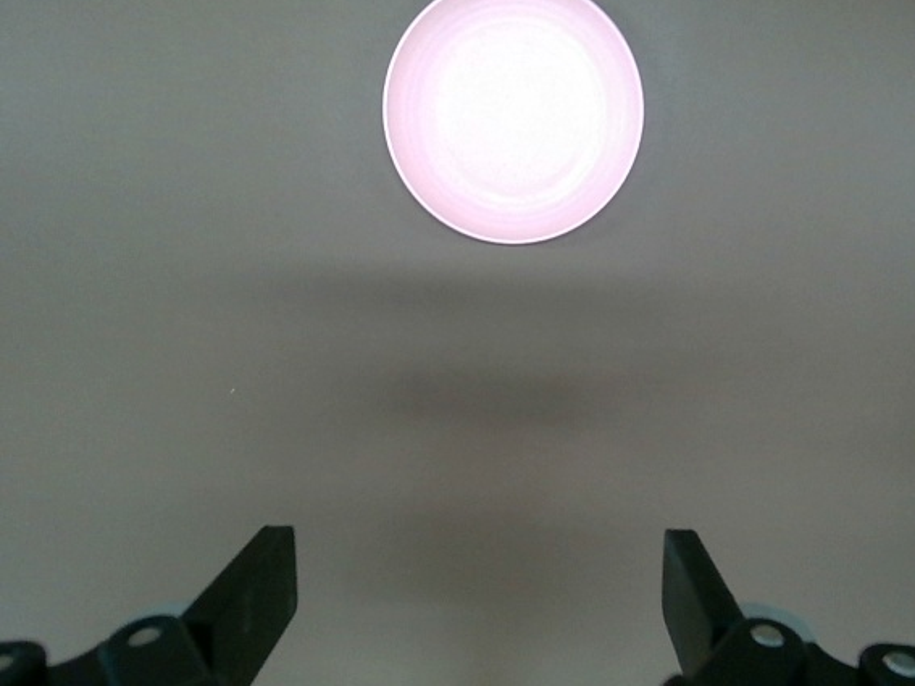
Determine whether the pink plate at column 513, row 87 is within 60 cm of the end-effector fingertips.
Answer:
yes
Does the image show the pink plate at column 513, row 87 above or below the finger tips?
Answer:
above
